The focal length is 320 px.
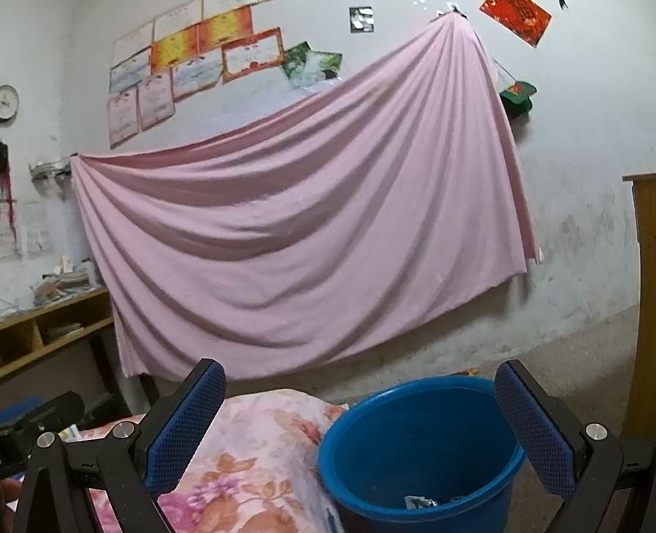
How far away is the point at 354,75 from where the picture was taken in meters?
1.069

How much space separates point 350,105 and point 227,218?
2.004ft

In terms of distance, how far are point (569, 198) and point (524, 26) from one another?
0.864 m

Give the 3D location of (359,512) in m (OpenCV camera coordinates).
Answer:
(0.025, 0.241, 0.248)

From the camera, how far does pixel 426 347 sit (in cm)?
122.6

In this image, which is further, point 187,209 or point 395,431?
point 187,209

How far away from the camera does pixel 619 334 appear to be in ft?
3.191

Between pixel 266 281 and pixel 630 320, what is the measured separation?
1.679 metres

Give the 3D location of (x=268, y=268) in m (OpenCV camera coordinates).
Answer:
(-0.217, 0.009, 1.175)

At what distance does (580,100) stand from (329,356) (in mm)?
1606

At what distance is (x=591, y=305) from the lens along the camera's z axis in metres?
1.137

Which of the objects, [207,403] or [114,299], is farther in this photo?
[114,299]

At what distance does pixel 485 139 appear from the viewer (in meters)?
1.022

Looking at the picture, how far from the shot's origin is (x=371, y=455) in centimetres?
42.3

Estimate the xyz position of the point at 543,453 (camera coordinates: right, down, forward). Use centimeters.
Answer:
(5.8, 5.2, 6.3)

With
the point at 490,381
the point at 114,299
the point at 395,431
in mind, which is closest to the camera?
the point at 490,381

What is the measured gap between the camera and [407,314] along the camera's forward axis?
112.4cm

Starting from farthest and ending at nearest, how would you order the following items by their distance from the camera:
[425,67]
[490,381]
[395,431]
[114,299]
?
[114,299], [425,67], [395,431], [490,381]

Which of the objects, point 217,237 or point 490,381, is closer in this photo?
point 490,381

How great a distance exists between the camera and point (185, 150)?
3.696 feet

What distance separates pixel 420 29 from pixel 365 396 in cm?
157.3

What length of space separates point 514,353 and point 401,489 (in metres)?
1.003

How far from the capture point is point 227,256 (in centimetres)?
118.4
